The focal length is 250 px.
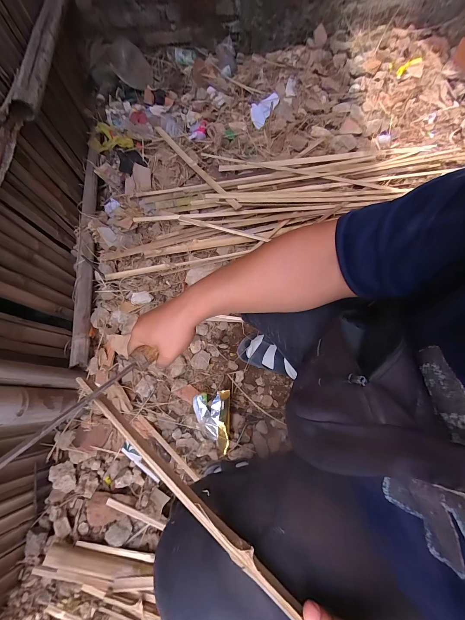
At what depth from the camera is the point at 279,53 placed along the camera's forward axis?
1127 mm

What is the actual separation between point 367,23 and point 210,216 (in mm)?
1402

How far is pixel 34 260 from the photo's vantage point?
65.4cm

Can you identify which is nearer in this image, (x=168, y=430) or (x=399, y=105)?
(x=168, y=430)

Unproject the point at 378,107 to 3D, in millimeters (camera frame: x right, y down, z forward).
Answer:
(597, -824, 1035)

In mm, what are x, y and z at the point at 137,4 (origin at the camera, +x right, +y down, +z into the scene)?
(-375, -1201, 998)

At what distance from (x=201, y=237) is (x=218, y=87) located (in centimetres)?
75.6

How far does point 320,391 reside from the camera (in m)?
0.293

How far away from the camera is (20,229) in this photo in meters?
0.623

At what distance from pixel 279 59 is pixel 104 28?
0.756 metres

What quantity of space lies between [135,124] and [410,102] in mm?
1119

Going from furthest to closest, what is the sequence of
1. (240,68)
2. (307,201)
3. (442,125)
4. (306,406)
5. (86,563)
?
(240,68) → (442,125) → (307,201) → (86,563) → (306,406)

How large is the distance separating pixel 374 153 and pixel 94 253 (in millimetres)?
1049

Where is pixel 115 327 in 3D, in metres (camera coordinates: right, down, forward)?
(-0.351, 0.054, 0.758)

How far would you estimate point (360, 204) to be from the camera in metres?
0.857

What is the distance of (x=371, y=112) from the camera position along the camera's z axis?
3.391 feet

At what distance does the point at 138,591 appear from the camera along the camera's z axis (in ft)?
1.686

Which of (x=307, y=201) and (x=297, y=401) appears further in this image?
(x=307, y=201)

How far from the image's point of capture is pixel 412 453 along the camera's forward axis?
18.5cm

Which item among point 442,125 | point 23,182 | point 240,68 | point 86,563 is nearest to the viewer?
point 86,563

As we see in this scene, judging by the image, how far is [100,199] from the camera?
963 millimetres

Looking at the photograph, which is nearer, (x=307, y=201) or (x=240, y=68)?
(x=307, y=201)

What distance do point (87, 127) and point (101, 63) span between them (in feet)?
1.002
